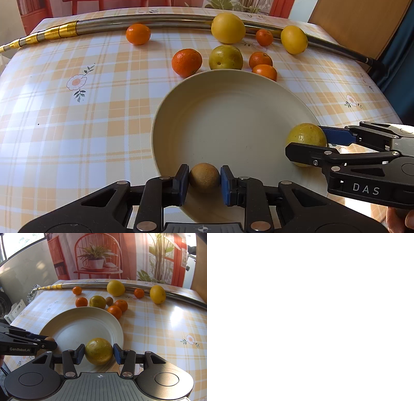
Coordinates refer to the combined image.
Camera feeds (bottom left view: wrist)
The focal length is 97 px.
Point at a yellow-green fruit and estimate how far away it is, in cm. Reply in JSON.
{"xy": [99, 351], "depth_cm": 12.1}
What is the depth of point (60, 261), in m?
0.769
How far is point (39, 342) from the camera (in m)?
0.145
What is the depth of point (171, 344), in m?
0.167
